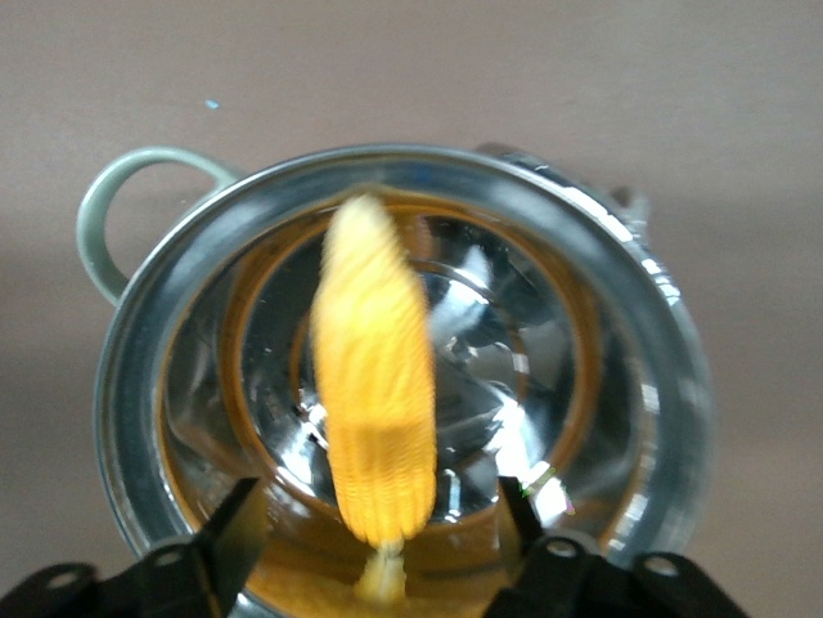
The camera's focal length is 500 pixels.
object width the corn seen at (369, 335) - 0.047 m
